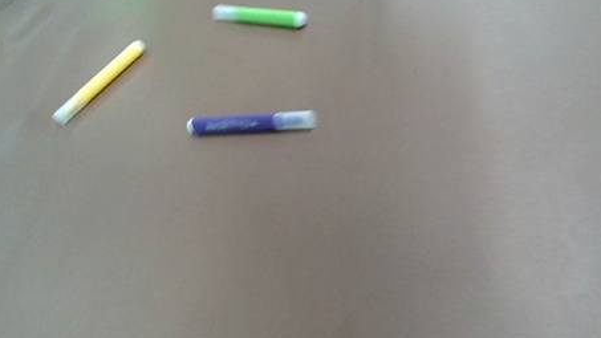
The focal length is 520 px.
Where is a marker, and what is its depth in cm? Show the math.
Position in the image: (130, 55)
Edge pixels: (56, 121), (142, 43)
Size in the image = √((142 - 56)² + (121 - 43)²) = 116 px
True size ≈ 13.5 cm
Distance = focal length · true size / size in the image = 520 · 13.5 / 116 = 60.5 cm
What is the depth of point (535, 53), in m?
0.44
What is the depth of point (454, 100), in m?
0.43
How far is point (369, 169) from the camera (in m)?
0.41
